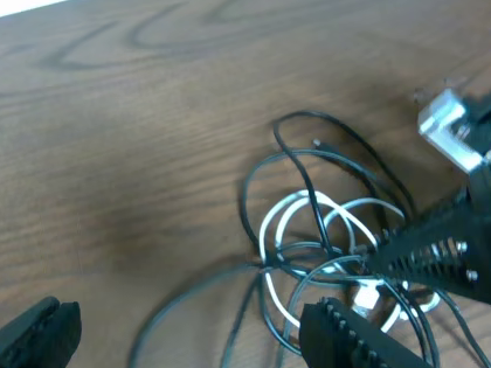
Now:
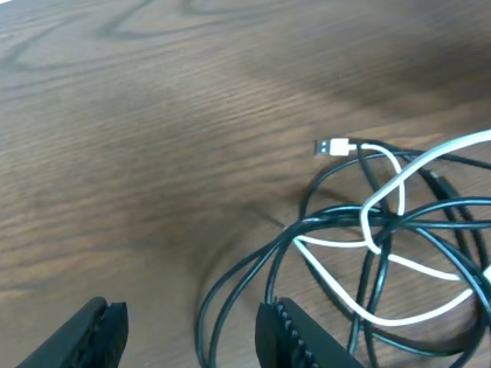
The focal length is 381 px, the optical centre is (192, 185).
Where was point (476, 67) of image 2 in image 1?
[389, 101]
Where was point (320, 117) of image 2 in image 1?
[256, 145]
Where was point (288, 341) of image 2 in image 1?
on the gripper
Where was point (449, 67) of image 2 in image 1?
[367, 100]
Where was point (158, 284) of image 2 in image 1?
[102, 310]
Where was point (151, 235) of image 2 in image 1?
[95, 261]
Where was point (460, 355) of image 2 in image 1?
hidden
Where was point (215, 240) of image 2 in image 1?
[158, 264]
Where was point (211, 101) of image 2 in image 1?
[154, 130]
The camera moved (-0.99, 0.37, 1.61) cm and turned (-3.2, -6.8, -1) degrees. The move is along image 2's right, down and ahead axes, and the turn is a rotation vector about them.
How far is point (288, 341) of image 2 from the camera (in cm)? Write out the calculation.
Same point in image 1: it moves with the camera, so can't triangulate
Depth by eye ≈ 8.0 cm
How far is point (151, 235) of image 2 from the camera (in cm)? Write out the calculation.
Same point in image 1: (95, 261)
Lens distortion: small
With the camera's turn undone = (95, 261) rotated by (3.2, 6.8, 1) degrees = (142, 236)
Disparity in x = 142 - 151 = -9 px, too small to triangulate
Depth by eye ≈ 31.1 cm
